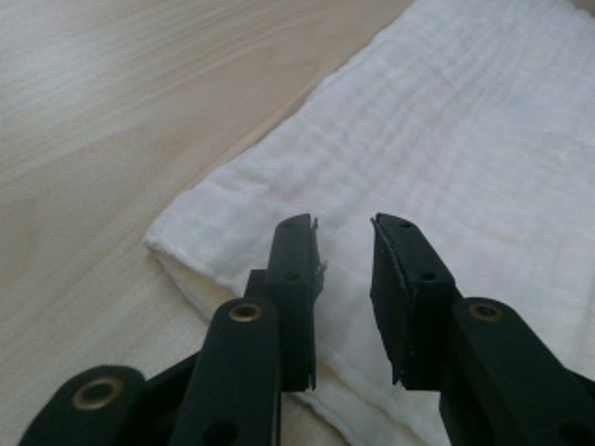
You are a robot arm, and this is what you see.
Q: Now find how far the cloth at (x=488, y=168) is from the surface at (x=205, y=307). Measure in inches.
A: 5.0 in
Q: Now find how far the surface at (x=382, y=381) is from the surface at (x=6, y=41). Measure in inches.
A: 7.9 in
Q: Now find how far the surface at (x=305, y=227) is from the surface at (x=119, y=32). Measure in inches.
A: 6.0 in
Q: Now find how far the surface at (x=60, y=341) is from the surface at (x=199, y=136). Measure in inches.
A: 3.4 in
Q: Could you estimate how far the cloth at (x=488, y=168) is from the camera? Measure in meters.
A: 0.168 m
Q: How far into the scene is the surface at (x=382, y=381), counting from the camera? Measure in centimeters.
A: 10.5 cm
